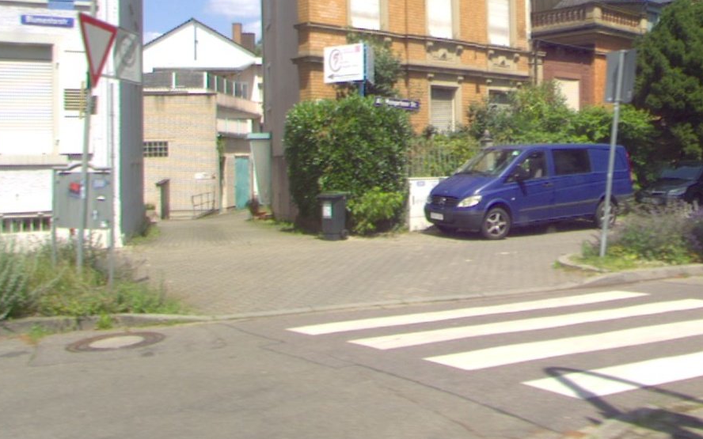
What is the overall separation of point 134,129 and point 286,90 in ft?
17.8

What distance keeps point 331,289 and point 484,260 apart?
10.3ft

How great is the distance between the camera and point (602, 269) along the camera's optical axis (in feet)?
32.6

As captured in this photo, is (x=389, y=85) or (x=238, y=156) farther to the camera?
(x=238, y=156)

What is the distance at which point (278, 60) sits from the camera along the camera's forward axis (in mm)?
26640

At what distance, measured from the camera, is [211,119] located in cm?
3929

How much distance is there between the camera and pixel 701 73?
2400cm

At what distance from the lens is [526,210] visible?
15.7 m

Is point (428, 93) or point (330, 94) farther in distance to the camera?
point (428, 93)

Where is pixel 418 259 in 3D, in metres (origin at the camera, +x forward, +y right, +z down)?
(12.67, 1.09, 0.61)

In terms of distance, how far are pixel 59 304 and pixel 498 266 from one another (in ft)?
19.5

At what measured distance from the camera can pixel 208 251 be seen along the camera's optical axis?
14.5 m

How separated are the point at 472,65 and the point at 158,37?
53.7m

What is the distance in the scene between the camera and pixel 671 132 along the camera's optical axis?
971 inches

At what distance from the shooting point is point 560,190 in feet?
53.2

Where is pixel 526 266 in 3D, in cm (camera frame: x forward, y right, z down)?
(1141, 260, 70)

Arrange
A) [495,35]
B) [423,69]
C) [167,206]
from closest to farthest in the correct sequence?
1. [423,69]
2. [495,35]
3. [167,206]

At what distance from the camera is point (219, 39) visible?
71247mm

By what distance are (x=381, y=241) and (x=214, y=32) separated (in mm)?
59663

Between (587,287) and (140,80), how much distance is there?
597 cm

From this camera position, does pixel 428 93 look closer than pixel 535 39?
Yes

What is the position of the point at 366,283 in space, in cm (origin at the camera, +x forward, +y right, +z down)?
(1044, 22, 80)

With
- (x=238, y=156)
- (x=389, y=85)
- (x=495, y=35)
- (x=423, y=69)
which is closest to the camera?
(x=389, y=85)
